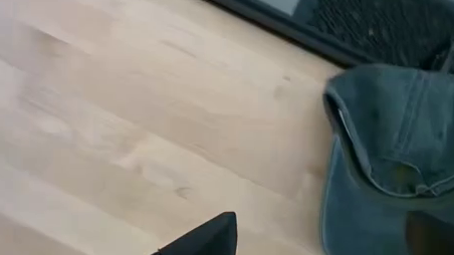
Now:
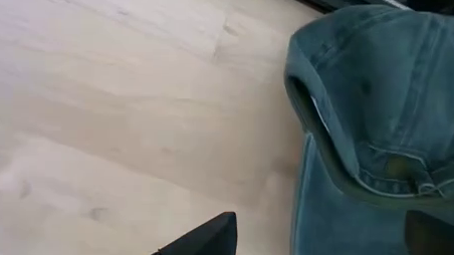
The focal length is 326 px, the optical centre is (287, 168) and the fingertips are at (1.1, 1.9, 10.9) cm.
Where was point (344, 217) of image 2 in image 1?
[360, 208]
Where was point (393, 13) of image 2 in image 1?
[392, 68]
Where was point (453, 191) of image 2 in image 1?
[441, 190]
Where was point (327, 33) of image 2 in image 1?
[351, 78]
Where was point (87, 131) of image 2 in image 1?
[186, 133]
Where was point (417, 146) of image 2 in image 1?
[412, 155]
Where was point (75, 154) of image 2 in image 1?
[176, 147]
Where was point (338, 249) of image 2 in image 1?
[356, 234]
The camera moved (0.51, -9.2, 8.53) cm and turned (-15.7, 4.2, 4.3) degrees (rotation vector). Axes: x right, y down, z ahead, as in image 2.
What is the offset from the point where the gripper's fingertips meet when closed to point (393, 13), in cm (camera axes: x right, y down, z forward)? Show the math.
Match in image 1: (392, 68)
Lens distortion: small
Corrected for the turn = (392, 68) rotated by (15.7, -4.2, -4.3) degrees = (366, -46)
Parallax in y = -46 - 13 = -59 px
Pixels from centre = -46 - 168 = -214 px
Depth = (focal length × move down - pixels from centre × move ahead) / parallax = (326 × (-9.2) - (-214) × 8.53) / (-59) = (-2999.2 - (-1825.42)) / (-59) = -1173.78 / (-59) = 19.9 cm
Right of the camera = (x - centre x) × depth / focal length = (393 - 287) × 19.9 / 326 = 6.5 cm
Down from the camera = (y - centre y) × depth / focal length = (13 - 168) × 19.9 / 326 = -9.5 cm
Offset = (right, down, depth) - fingertips = (6.5, -9.5, 19.9) - (1.1, 1.9, 10.9) = (5.4, -11.4, 9.0) cm
Between the fingers? no
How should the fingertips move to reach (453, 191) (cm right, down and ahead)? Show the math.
Match in image 1: (441, 190)
Lens distortion: small
Corrected for the turn = (441, 190) rotated by (15.7, -4.2, -4.3) degrees = (414, 90)
Parallax in y = 90 - 191 = -101 px
Pixels from centre = 90 - 168 = -78 px
Depth = (focal length × move down - pixels from centre × move ahead) / parallax = (326 × (-9.2) - (-78) × 8.53) / (-101) = (-2999.2 - (-665.34)) / (-101) = -2333.86 / (-101) = 23.1 cm
Right of the camera = (x - centre x) × depth / focal length = (453 - 287) × 23.1 / 326 = 11.8 cm
Down from the camera = (y - centre y) × depth / focal length = (191 - 168) × 23.1 / 326 = 1.6 cm
Offset = (right, down, depth) - fingertips = (11.8, 1.6, 23.1) - (1.1, 1.9, 10.9) = (10.7, -0.3, 12.2) cm
Between the fingers? no
